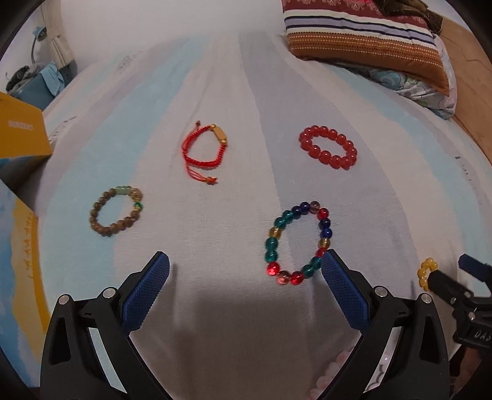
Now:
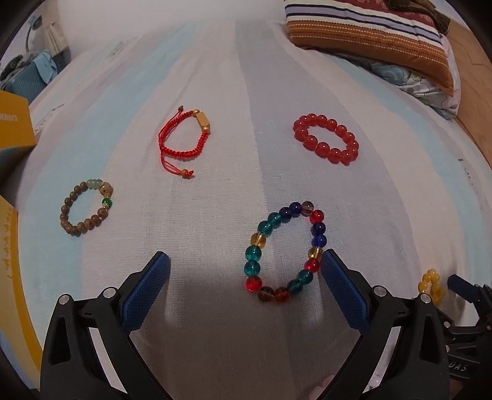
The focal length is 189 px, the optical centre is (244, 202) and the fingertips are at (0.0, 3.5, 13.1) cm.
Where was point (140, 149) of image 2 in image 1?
[165, 159]
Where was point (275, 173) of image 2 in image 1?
[286, 179]
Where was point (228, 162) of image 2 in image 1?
[246, 170]
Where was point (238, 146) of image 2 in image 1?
[253, 156]
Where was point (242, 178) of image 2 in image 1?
[259, 184]
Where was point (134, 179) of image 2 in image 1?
[163, 185]
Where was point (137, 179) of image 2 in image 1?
[166, 185]
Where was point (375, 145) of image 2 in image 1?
[373, 150]
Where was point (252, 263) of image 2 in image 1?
[271, 252]
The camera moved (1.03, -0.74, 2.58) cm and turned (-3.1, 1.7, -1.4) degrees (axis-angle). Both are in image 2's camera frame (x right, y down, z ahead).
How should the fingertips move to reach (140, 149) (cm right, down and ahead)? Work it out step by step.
Same point in image 1: (165, 159)
Lens distortion: too large to triangulate
Depth by eye ≈ 15.7 cm
Right of the camera ≈ -10.0 cm
Down from the camera ≈ -5.0 cm
From the fingertips = (right, down, depth) - fingertips = (-10.0, -5.0, 15.7) - (0.0, 3.5, 13.1) = (-10.0, -8.5, 2.6) cm
Is that point where the fingertips would close? no
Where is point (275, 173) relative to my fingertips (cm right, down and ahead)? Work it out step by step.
Same point in image 1: (286, 179)
Lens distortion: small
Without the rotation = (286, 179) rotated by (3.1, -1.7, 1.4) degrees = (281, 170)
Shift in x = 281 - 275 = 6 px, too small to triangulate
Depth by eye ≈ 15.0 cm
Right of the camera = (x - centre x) × depth / focal length = (275 - 244) × 15.0 / 189 = 2.5 cm
Down from the camera = (y - centre y) × depth / focal length = (173 - 202) × 15.0 / 189 = -2.3 cm
From the fingertips = (right, down, depth) - fingertips = (2.5, -2.3, 15.0) - (0.0, 3.5, 13.1) = (2.5, -5.8, 1.9) cm
Is that point where the fingertips would close? no
